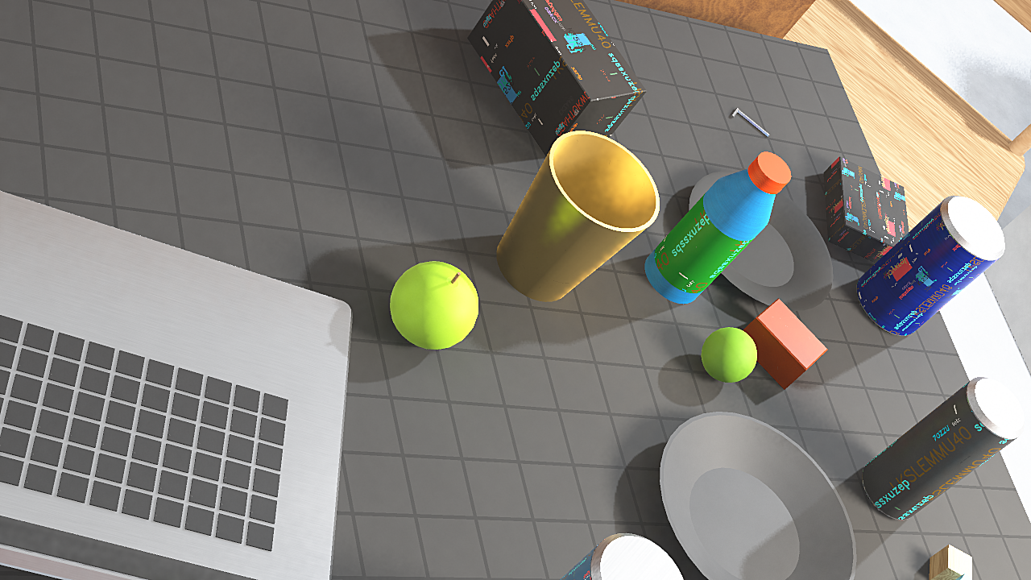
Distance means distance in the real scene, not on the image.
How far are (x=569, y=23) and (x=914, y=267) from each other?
351 mm

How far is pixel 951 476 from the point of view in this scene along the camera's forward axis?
1.228 m

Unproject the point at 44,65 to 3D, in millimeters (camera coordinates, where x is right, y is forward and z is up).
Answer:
(-325, 1131, 155)

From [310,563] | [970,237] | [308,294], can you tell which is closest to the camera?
[310,563]

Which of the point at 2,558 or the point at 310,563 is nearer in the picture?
the point at 2,558

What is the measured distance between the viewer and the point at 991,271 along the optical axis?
10.487 ft

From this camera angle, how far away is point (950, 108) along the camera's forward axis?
2.593 m

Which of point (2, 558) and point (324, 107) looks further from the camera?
point (324, 107)

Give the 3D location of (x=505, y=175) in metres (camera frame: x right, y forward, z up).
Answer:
(-0.008, 1.295, 0.091)

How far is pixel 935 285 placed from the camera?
136.3 cm

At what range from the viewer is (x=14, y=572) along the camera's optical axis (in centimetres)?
90.5

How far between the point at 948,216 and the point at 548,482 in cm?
43.7

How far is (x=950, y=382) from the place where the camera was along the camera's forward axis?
1418 mm

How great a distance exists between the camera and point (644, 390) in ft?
4.034

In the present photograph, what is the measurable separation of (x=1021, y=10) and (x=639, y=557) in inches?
70.12

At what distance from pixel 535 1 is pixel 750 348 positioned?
33.0cm

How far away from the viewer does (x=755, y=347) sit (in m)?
1.261
